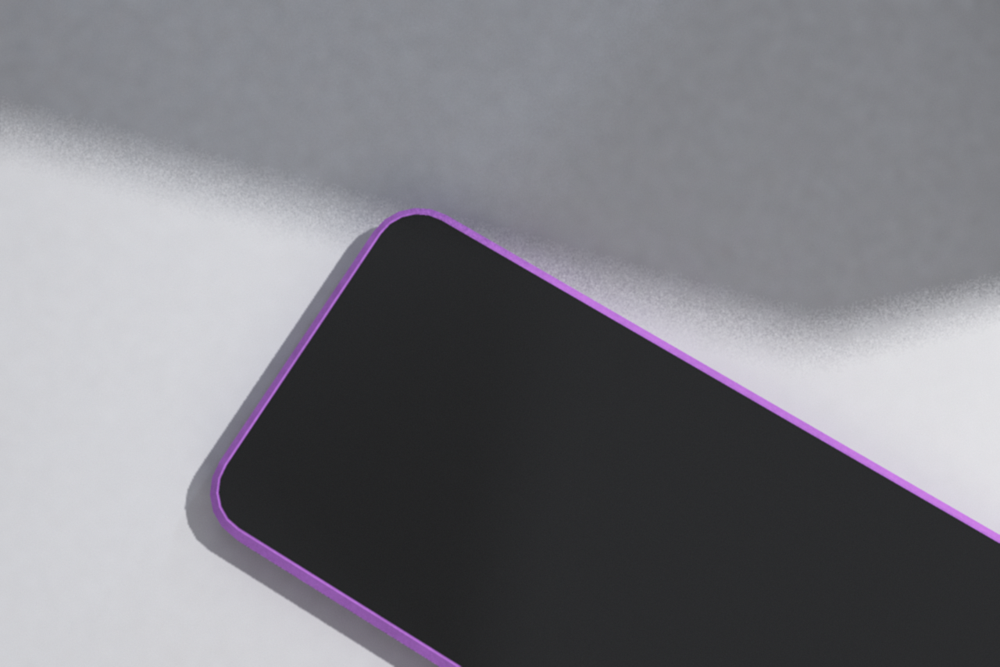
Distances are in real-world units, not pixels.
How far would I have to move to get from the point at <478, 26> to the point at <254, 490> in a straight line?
roughly 0.111 meters

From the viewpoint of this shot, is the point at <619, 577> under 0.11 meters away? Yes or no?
no

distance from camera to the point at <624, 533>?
roughly 0.273 meters

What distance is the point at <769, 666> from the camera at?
roughly 0.267 meters

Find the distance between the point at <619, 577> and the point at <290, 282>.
roughly 0.089 meters

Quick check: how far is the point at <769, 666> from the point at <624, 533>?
roughly 0.036 meters

